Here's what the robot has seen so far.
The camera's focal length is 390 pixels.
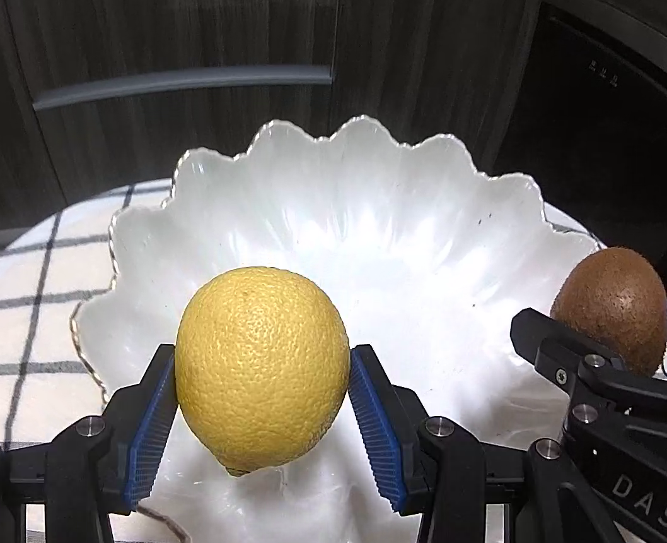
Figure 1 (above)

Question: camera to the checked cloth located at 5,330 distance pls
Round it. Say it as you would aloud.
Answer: nineteen centimetres

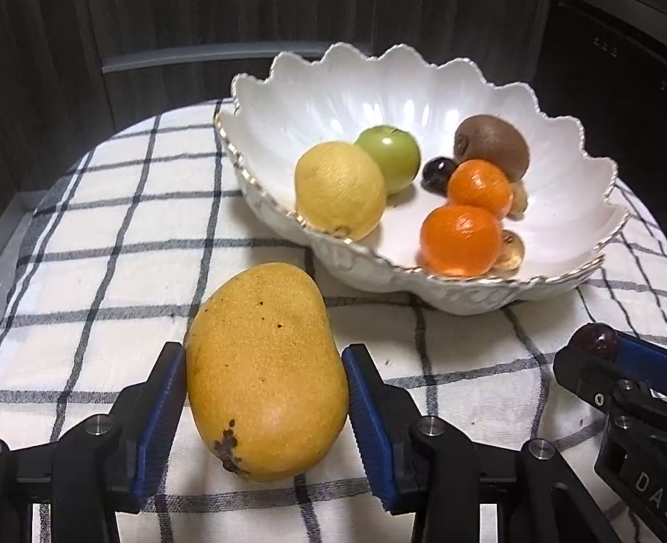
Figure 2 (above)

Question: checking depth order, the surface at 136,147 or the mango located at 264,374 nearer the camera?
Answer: the mango located at 264,374

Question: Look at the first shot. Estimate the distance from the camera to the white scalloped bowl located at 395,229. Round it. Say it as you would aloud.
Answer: twenty-eight centimetres

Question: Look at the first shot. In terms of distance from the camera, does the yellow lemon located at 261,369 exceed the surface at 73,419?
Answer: nope

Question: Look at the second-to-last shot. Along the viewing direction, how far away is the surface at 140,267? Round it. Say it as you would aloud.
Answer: eighteen centimetres

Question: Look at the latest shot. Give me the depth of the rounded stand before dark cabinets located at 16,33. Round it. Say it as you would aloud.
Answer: fifty-one centimetres

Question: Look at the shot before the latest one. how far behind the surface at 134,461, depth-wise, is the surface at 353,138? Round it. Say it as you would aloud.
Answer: twenty centimetres

